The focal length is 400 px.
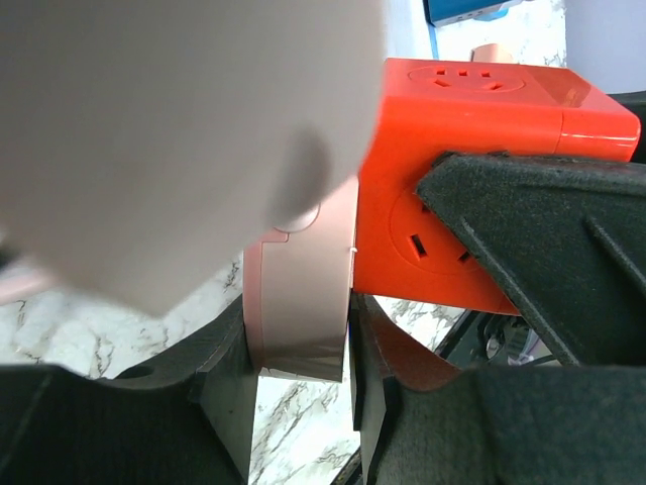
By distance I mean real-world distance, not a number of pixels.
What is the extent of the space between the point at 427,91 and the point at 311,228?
0.04 m

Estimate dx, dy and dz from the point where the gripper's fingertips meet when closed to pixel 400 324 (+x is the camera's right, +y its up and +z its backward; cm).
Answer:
(7.4, -5.1, -20.9)

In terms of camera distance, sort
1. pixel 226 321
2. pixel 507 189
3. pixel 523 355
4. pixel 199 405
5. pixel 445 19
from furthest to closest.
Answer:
1. pixel 523 355
2. pixel 445 19
3. pixel 226 321
4. pixel 507 189
5. pixel 199 405

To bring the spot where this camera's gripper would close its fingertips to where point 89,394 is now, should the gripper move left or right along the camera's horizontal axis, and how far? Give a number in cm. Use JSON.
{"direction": "left", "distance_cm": 1.8}

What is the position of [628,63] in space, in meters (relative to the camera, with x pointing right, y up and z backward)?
(0.427, 0.260, -0.554)

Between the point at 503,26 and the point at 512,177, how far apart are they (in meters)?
0.44

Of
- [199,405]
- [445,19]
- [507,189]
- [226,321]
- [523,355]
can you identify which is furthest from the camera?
[523,355]

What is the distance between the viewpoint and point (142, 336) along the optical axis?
0.20 meters

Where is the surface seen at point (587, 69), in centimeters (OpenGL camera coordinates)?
(39.1, 26.6, -58.5)

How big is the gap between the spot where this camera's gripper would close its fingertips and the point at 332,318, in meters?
0.04

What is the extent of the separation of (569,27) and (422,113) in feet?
2.13

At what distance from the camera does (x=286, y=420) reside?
276mm

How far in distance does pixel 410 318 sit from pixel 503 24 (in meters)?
0.33

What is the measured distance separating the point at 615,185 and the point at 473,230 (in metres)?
0.03

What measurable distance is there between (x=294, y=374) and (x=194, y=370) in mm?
54

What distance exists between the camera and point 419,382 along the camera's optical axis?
66 mm

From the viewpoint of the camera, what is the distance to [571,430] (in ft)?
0.10

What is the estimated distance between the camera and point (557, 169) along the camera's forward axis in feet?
0.26

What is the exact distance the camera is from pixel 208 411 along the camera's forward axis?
0.231 ft

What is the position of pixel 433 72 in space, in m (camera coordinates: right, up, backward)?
(0.030, 0.049, -0.110)

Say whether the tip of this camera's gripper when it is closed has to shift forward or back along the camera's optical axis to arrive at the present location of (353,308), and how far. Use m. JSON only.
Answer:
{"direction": "back", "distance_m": 0.027}

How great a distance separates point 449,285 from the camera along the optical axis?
0.11 metres

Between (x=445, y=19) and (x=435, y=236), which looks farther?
(x=445, y=19)

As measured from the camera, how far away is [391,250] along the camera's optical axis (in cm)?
10.8

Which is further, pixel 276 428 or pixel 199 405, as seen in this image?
pixel 276 428

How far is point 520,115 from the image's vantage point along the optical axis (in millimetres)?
84

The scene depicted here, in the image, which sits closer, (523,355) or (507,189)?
(507,189)
